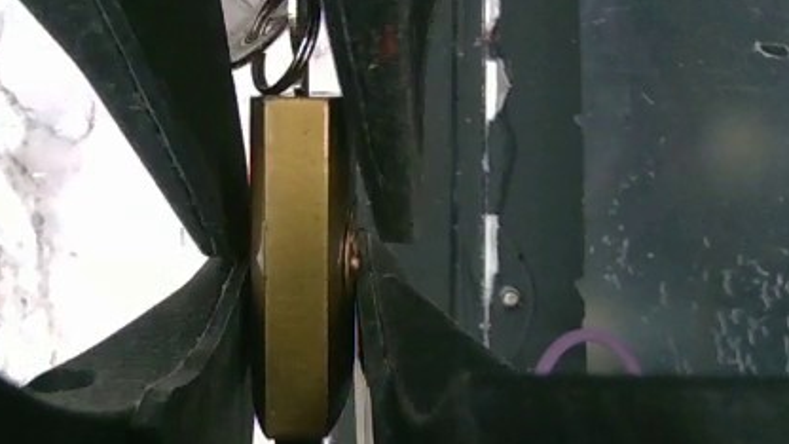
What does the brass padlock at (296, 148) measure across in meters?
0.013

The brass padlock at (296, 148): how long in meters?
0.045

